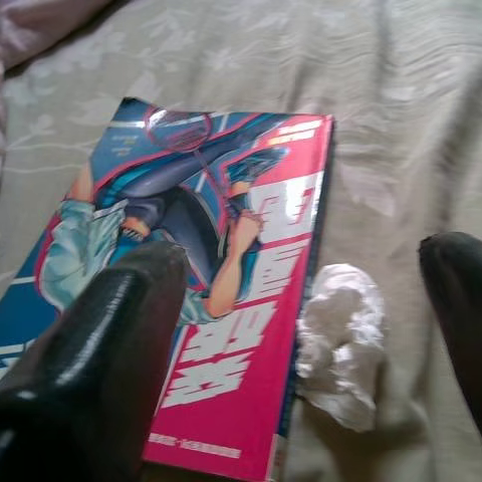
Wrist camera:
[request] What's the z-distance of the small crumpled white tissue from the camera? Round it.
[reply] approx. 6 in
